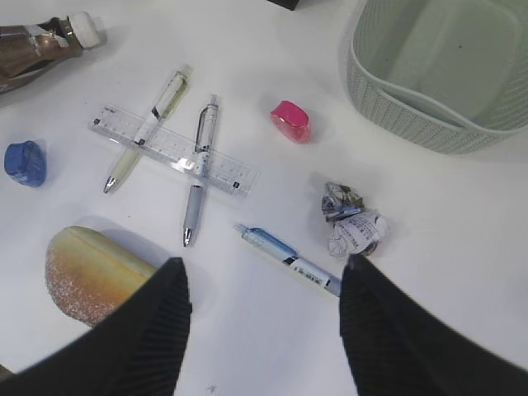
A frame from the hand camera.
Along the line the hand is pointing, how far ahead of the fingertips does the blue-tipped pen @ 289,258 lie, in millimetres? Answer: approximately 190 mm
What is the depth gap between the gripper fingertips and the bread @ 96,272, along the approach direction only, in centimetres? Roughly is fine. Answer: approximately 15 cm
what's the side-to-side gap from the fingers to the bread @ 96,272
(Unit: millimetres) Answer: 122 mm to the left
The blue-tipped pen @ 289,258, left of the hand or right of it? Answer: right
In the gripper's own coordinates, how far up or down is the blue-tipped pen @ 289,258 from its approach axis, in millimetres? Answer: 131 mm down
